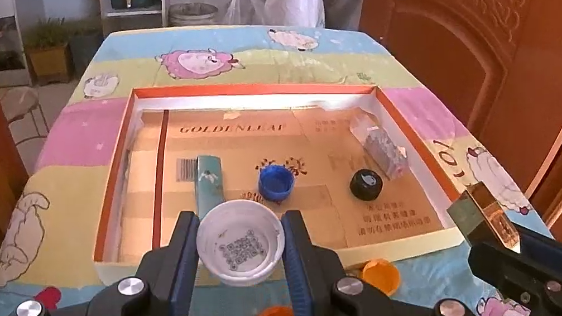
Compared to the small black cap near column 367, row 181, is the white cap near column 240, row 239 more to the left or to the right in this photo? left
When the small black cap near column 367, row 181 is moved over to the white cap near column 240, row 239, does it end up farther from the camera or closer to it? closer
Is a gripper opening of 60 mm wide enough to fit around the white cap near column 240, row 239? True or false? True
